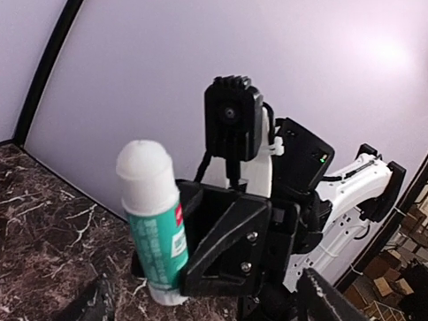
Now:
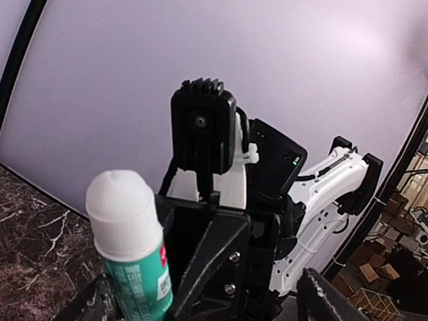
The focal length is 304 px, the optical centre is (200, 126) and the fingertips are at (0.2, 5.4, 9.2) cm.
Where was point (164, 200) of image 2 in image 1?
[196, 184]
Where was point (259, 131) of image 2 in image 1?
[290, 129]
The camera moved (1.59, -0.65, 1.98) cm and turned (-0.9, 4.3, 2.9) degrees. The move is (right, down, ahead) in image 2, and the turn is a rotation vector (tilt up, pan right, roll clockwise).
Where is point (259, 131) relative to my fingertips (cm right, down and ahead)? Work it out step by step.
In image 1: (290, 129)
Lens distortion: too large to triangulate
Depth by eye ≈ 25.8 cm
Right of the camera = (x − centre x) × depth / focal length = (259 − 200) × 25.8 / 304 = 5.0 cm
Down from the camera = (y − centre y) × depth / focal length = (131 − 126) × 25.8 / 304 = 0.4 cm
From the fingertips = (right, down, depth) − fingertips = (5.0, 0.4, 25.8) − (0.2, 5.4, 9.2) = (4.8, -5.0, 16.6) cm
Is that point where the fingertips would close? no
